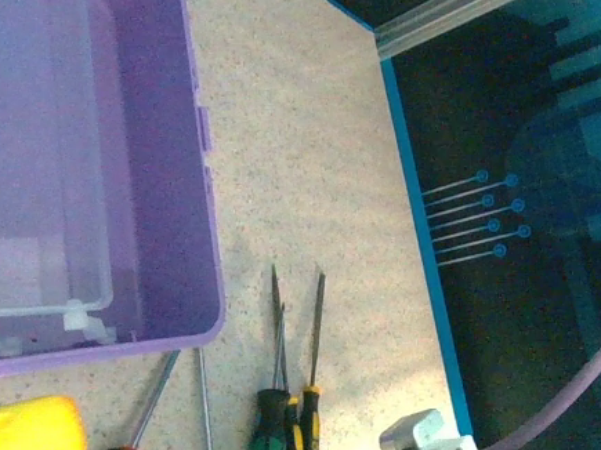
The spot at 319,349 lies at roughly 50 cm from the camera.
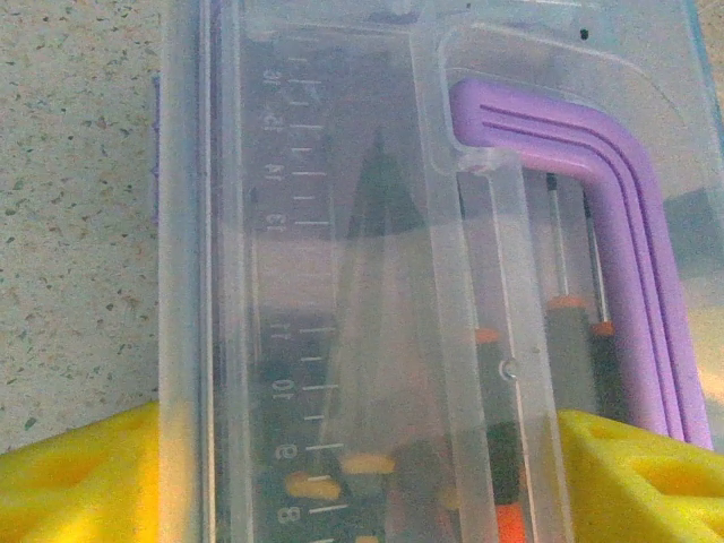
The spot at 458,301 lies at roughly 10 cm from the camera.
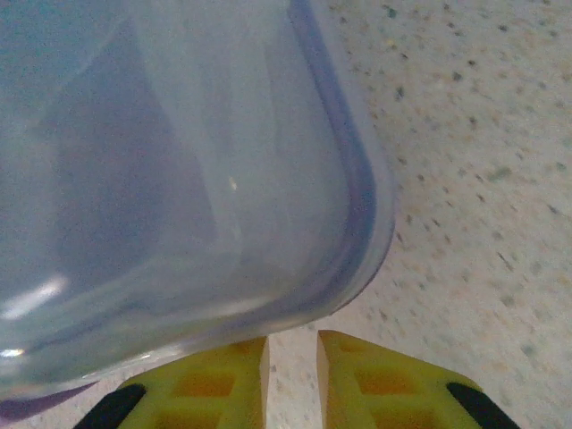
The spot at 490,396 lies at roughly 12 cm from the camera.
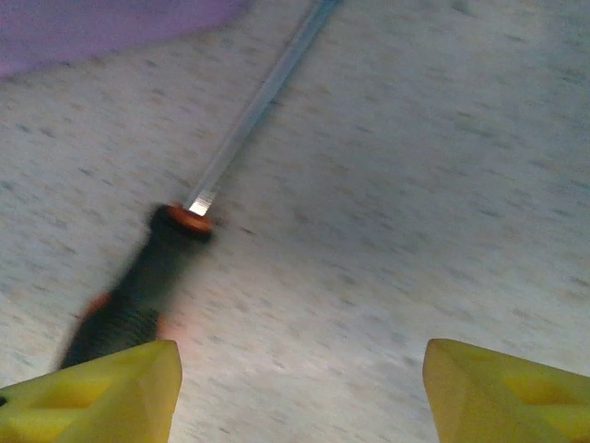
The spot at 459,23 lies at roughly 12 cm from the camera.
